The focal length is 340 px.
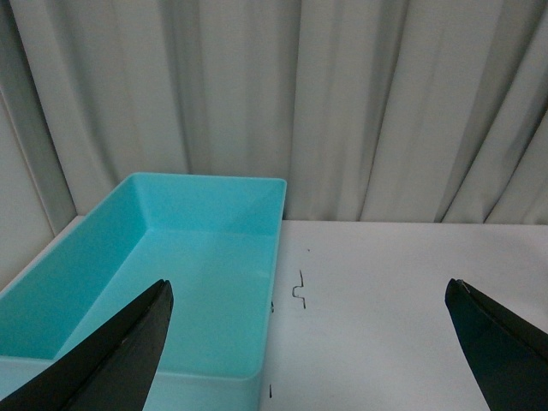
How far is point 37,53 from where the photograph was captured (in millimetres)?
451

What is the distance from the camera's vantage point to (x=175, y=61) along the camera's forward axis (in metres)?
0.451

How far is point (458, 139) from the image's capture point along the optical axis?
0.493m

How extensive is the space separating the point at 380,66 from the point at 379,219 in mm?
250

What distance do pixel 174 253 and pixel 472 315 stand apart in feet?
1.534

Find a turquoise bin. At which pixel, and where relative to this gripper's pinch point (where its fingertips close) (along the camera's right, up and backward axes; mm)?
[175, 274], offset (-144, -67, -372)

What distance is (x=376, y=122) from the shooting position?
49.9 centimetres

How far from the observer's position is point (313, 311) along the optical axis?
0.422 meters

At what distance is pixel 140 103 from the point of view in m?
0.473

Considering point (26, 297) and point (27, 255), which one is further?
point (27, 255)

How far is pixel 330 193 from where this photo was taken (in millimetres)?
562

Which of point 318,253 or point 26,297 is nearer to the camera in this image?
point 26,297

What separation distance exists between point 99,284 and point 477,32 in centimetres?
56.8

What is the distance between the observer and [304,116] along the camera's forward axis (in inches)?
18.93

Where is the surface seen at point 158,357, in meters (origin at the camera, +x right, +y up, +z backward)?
(-0.031, -0.040, -0.092)

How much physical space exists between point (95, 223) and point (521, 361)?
17.74 inches

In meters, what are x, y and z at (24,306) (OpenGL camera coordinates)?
(-0.239, -0.092, -0.324)

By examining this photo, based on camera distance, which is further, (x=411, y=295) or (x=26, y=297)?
(x=411, y=295)
